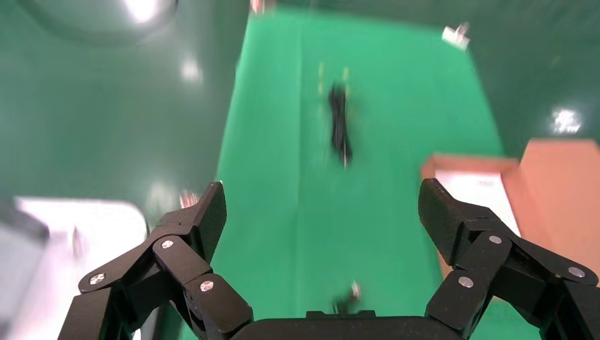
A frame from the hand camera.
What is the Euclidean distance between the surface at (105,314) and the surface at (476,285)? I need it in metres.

roughly 0.093 metres

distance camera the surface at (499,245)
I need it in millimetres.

roughly 96 millimetres

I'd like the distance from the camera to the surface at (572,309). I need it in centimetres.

roughly 7.8 centimetres

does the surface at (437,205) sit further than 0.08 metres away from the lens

yes

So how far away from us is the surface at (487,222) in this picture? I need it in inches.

roughly 4.4 inches

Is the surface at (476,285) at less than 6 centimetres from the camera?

no

